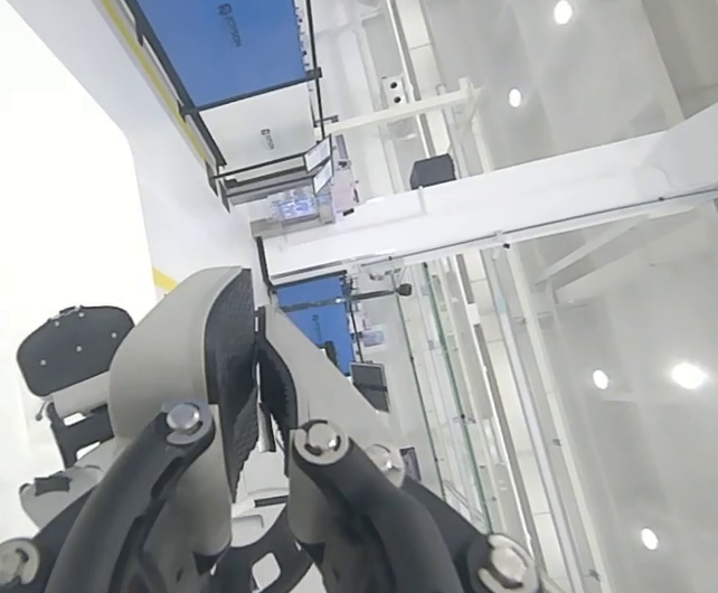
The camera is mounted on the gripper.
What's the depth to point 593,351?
3.94m
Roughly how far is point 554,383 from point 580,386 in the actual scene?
0.26m
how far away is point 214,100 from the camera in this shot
2.89m
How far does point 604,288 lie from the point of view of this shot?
3.75m
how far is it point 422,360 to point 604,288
1.59m
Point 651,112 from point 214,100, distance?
2.32m
